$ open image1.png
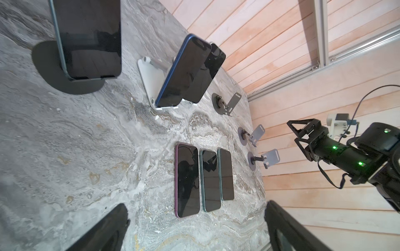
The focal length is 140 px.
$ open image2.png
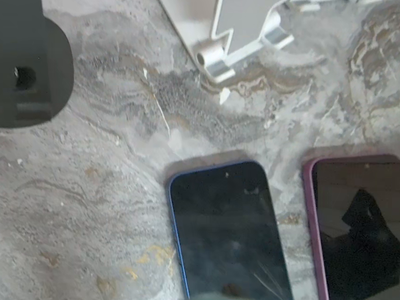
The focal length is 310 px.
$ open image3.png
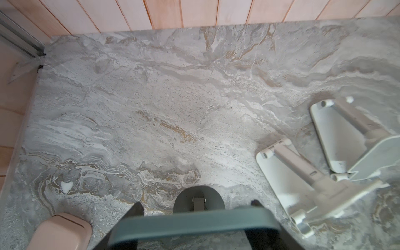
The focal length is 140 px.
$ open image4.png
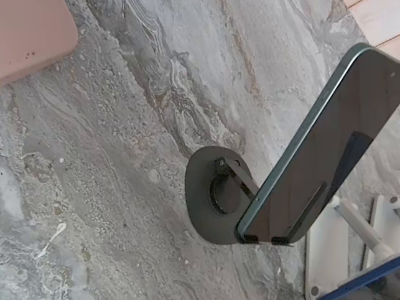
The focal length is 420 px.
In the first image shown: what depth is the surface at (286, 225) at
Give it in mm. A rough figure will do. around 72 mm
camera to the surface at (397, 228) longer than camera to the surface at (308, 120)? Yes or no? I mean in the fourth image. yes
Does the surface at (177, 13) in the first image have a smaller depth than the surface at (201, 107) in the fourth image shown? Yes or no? no
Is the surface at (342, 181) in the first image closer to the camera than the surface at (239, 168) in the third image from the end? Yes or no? no
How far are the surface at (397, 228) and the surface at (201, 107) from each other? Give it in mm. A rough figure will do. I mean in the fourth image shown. around 312 mm
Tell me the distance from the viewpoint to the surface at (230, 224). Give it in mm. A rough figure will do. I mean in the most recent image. around 371 mm
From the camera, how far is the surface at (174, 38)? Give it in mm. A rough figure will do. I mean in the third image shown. around 301 mm
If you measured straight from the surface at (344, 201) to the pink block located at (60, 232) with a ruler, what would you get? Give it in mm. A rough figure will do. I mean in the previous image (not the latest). around 339 mm
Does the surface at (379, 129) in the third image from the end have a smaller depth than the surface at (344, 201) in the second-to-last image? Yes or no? no
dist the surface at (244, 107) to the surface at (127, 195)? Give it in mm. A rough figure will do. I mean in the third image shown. around 248 mm
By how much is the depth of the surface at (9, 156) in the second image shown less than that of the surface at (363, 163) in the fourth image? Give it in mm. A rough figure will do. 342 mm
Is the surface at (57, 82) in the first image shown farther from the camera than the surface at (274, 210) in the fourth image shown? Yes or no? no
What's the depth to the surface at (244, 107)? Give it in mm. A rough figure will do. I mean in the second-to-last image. around 258 mm
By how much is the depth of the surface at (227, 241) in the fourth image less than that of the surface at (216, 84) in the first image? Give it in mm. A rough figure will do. 222 mm
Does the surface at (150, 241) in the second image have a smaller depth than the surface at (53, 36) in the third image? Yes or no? yes
